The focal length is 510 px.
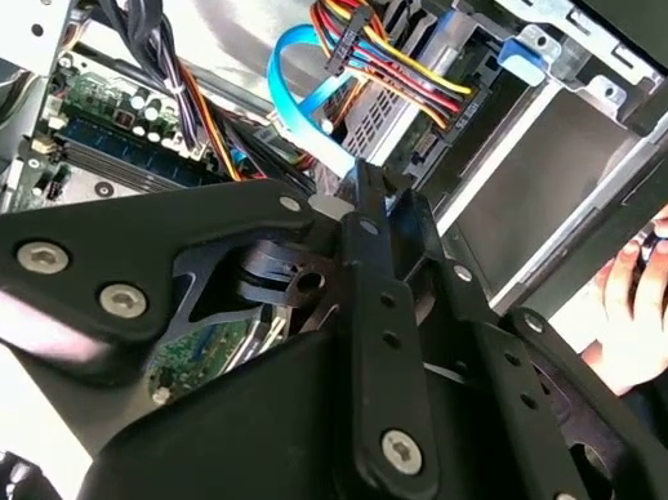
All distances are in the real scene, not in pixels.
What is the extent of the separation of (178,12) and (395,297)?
0.903 feet

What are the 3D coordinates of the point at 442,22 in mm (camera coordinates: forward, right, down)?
(208, 45, -95)

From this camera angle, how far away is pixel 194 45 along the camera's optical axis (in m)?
0.312

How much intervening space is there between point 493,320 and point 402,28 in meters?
0.172

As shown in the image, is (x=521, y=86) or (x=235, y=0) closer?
(x=521, y=86)

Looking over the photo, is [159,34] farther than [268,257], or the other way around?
[159,34]

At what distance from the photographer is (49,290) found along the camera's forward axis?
6.6 centimetres

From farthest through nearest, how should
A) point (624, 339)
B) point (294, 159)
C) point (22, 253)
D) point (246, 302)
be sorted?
point (624, 339), point (294, 159), point (246, 302), point (22, 253)

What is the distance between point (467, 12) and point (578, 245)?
0.340 feet

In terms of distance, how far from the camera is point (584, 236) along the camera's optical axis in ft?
0.675

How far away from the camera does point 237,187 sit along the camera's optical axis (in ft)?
0.358

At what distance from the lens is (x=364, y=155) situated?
0.221 meters

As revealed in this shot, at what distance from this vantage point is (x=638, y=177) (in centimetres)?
19.2

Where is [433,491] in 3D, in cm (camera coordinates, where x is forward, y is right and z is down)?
(6.2, 1.2, 2.9)

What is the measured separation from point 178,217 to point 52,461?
42 mm

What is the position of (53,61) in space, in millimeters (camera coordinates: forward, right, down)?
(159, -87, -59)

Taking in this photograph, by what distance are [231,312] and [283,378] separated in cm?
4.0

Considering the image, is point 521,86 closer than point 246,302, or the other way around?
point 246,302

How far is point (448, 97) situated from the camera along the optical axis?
181 millimetres

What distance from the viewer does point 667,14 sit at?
155mm

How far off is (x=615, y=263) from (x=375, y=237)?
1.291 ft

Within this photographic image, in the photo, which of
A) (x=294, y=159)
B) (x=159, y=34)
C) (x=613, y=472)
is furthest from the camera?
(x=294, y=159)

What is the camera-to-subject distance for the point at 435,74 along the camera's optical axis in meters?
0.178
